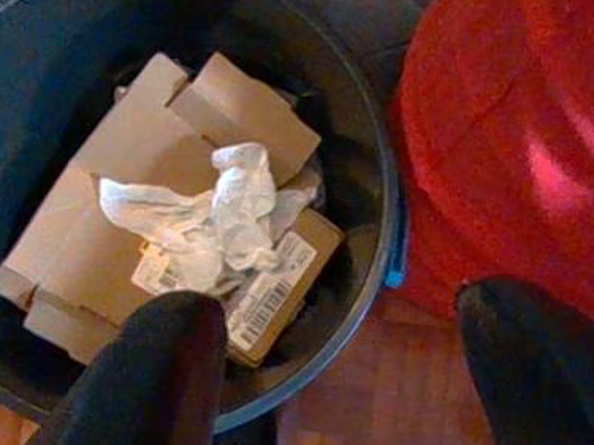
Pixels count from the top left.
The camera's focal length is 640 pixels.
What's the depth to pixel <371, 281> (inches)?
15.1in.
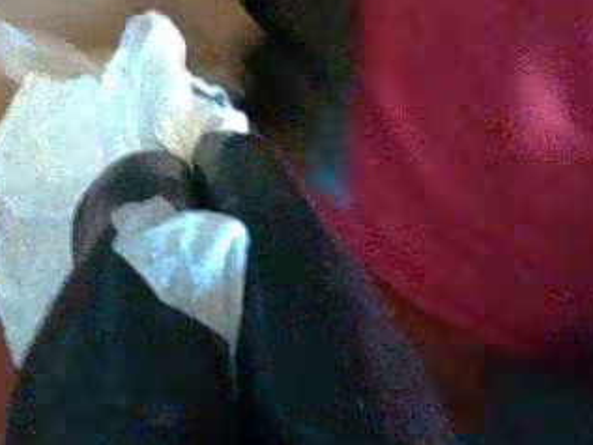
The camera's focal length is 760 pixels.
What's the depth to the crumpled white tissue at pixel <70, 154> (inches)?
4.2in.
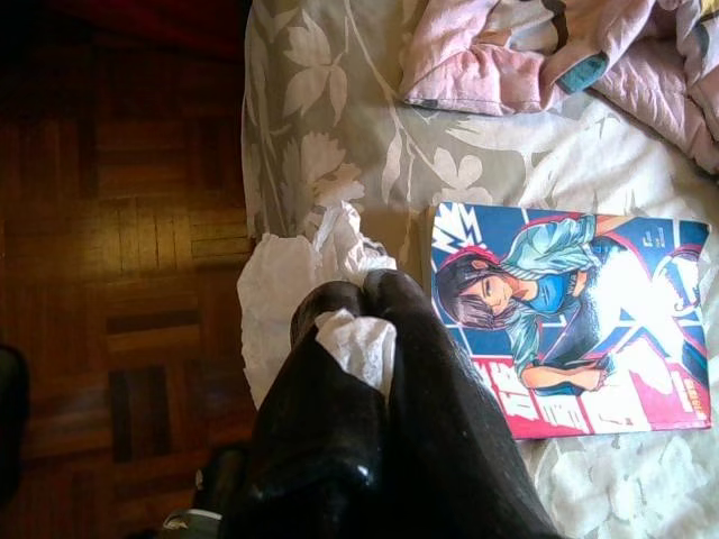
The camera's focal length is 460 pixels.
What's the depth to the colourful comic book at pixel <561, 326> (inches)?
12.2in.
